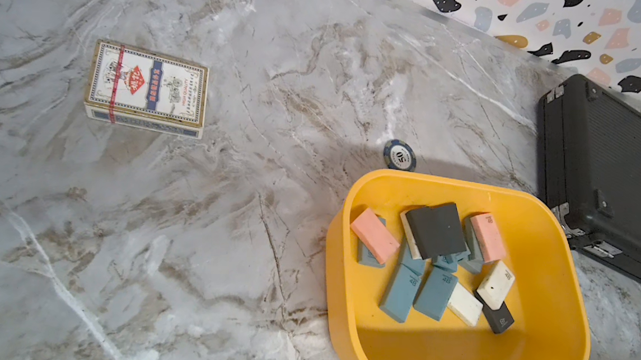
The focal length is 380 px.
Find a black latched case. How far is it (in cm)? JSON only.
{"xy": [636, 194], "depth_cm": 44.6}
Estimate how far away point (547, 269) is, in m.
0.37
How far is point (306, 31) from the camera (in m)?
0.41
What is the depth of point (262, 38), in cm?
38.9
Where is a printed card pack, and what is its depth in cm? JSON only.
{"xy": [147, 86], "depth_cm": 30.6}
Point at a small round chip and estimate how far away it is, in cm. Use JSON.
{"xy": [398, 154], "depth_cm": 40.6}
